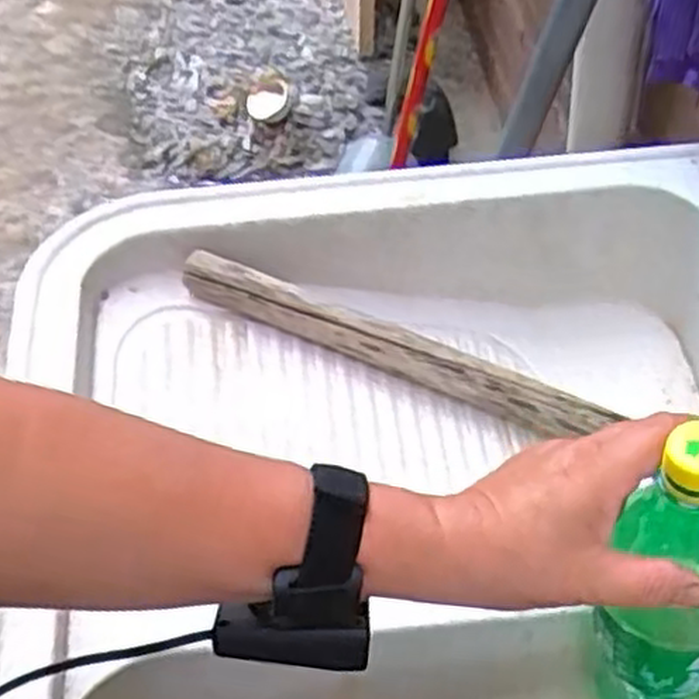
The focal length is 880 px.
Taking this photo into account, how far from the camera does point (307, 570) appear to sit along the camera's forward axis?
34.9cm

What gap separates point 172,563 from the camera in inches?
13.32

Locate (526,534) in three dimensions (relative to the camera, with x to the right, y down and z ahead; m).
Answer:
(0.073, 0.077, 0.351)

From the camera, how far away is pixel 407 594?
14.28 inches

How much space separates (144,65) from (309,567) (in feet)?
7.663

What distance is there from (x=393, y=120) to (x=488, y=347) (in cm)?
140.9

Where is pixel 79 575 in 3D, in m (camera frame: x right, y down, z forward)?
(-0.098, 0.084, 0.333)

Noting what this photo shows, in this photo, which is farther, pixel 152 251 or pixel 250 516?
pixel 152 251

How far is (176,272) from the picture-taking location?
28.34 inches

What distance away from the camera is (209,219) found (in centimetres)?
73.2

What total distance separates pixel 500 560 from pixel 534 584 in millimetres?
19

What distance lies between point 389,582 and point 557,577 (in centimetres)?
7.0

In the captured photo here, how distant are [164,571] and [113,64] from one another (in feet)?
7.958

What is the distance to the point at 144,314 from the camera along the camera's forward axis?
71.3cm

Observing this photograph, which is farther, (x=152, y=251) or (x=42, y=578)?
(x=152, y=251)

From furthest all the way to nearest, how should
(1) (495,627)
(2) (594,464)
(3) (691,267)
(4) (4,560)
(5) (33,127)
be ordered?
(5) (33,127), (3) (691,267), (1) (495,627), (2) (594,464), (4) (4,560)

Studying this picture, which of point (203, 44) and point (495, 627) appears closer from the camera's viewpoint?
point (495, 627)

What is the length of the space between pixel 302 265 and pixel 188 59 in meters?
1.806

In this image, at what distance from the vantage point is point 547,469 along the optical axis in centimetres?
36.7

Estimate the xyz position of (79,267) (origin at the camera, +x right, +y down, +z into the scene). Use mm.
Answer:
(-192, -55, 693)

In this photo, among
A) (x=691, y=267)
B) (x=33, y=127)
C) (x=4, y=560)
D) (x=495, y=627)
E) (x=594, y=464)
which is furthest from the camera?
(x=33, y=127)

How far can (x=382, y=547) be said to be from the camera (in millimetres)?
349

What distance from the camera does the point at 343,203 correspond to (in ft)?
2.377
